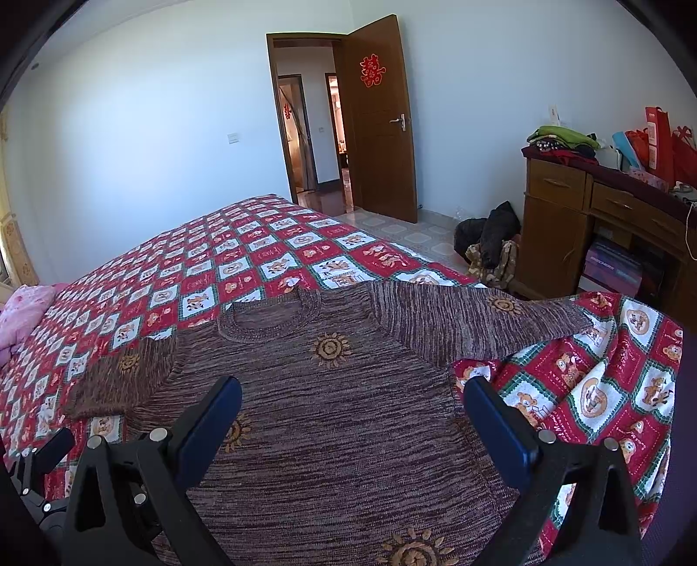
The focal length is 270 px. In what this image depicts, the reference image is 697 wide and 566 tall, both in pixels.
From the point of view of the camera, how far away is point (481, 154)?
1.533 metres

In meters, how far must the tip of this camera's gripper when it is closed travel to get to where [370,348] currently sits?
0.197

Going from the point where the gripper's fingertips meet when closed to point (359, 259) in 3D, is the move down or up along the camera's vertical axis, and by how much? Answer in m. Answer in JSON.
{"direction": "up", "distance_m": 0.117}

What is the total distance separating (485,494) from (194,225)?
4.533ft

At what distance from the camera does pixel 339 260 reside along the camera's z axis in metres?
0.531

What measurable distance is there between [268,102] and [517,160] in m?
2.056

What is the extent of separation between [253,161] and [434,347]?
2.321 metres

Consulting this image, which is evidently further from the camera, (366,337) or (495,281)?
(495,281)

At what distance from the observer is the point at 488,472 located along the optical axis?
17.5 cm

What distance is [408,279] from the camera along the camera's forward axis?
17.36 inches

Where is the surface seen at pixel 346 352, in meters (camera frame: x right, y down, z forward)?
(-0.007, 0.063, 0.324)

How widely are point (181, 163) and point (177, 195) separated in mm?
265

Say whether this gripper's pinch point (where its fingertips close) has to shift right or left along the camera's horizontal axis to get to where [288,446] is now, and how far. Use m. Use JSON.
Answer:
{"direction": "left", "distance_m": 0.063}

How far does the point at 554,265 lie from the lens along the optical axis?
96.9cm

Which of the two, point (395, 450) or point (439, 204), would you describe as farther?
point (439, 204)

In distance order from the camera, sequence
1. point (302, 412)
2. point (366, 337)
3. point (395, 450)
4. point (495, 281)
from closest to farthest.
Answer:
point (395, 450)
point (302, 412)
point (366, 337)
point (495, 281)

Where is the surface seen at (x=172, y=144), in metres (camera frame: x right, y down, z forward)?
(-1.431, -1.240, 1.507)

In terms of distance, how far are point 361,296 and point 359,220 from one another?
2.306 m

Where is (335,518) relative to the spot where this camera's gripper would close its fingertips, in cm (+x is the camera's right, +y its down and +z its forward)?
(-1.5, 14.2, 3.6)

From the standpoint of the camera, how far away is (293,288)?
1.509 ft

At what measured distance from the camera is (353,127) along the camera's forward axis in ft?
7.813

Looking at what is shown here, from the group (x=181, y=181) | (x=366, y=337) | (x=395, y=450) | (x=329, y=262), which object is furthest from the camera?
(x=181, y=181)

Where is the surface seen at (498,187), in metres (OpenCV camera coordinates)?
(1.027, -0.787, 1.554)

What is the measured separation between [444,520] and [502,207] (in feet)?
6.052

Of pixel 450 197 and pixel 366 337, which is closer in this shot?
pixel 366 337

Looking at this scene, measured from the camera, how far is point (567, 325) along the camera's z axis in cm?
27.5

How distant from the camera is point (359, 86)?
1998 millimetres
